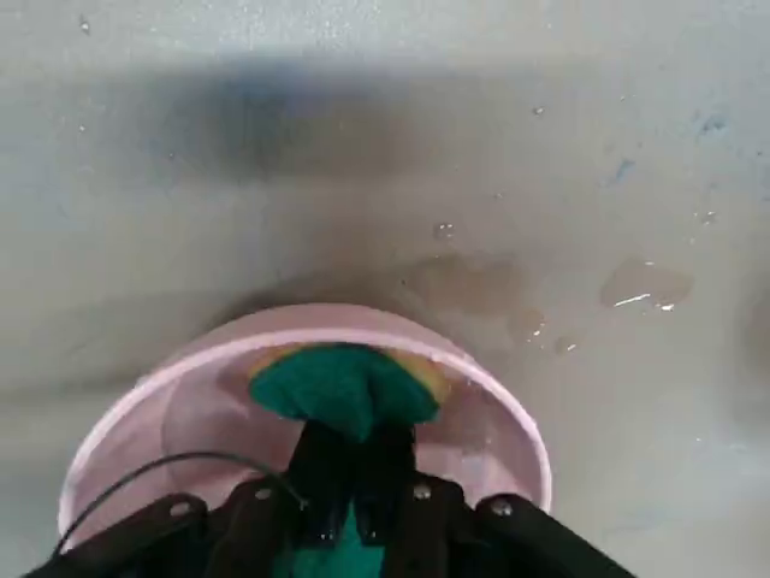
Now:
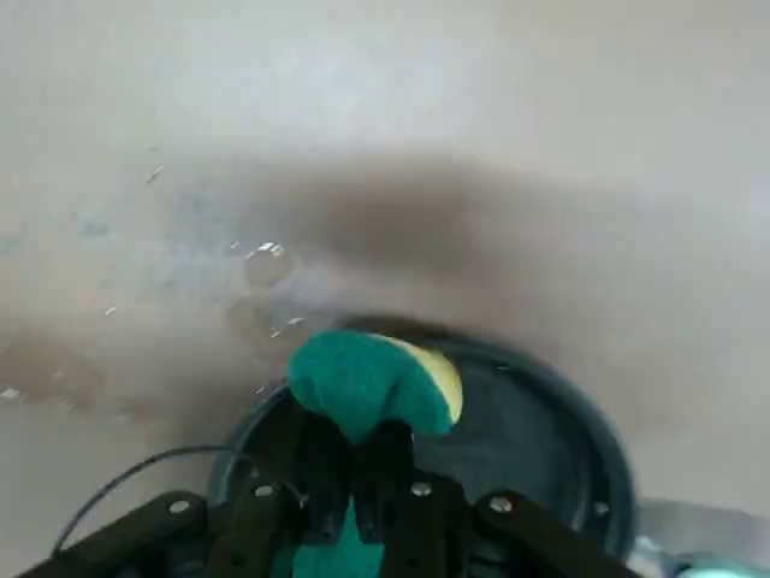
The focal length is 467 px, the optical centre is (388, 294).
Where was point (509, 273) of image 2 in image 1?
out of view
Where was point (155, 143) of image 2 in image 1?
out of view
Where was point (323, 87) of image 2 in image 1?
out of view
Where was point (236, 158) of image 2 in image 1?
out of view
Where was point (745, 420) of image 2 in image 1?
out of view
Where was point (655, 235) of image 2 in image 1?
out of view
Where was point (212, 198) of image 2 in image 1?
out of view
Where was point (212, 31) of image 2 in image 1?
out of view
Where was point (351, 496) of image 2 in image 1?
on the gripper
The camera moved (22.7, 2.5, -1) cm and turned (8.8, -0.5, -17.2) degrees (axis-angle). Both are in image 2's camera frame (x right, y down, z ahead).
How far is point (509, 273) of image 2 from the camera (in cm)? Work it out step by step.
In image 1: out of view, so can't triangulate
Depth by eye ~ 17.8 cm
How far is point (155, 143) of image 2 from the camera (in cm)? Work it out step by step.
In image 1: out of view, so can't triangulate
Depth by eye ~ 16.1 cm
